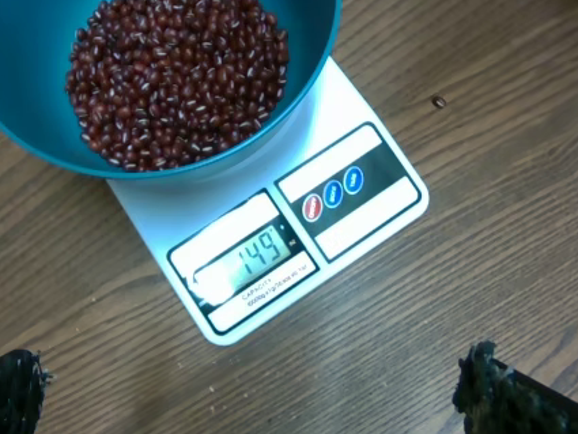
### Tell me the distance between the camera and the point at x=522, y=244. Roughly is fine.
Roughly 11 inches

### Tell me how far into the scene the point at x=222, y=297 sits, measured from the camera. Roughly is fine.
Roughly 10 inches

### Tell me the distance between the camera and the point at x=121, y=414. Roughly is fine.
Roughly 10 inches

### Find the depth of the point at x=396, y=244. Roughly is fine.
Roughly 11 inches

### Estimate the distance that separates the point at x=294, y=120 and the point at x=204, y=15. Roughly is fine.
Roughly 3 inches

